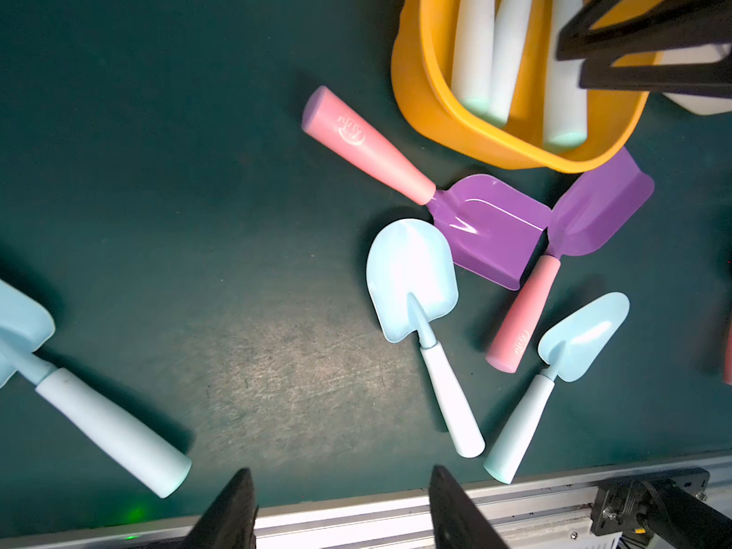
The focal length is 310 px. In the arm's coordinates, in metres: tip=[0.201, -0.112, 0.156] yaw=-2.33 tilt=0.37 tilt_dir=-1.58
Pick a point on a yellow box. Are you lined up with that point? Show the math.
Yellow box: pixel (425, 109)
Spot straight below the gripper: (290, 317)
Offset right in the picture ≈ 0.081 m
Offset up in the picture ≈ 0.128 m
Picture right, in the arm's axes = (cos(yaw), sin(yaw)) = (cos(-2.33), sin(-2.33)) = (-0.688, -0.725)
Picture up, in the arm's axes = (-sin(yaw), cos(yaw)) = (0.725, -0.688)
Move = offset right · picture right + offset up · picture up = 0.081 · (-0.688, -0.725) + 0.128 · (0.725, -0.688) = (0.037, -0.147) m
Goal = tip + move = (0.201, -0.112) + (0.037, -0.147) = (0.238, -0.259) m
Distance to move = √(0.037² + (-0.147)²) = 0.152 m
Lined up (within 0.02 m)? 0.152 ≥ 0.02, so no
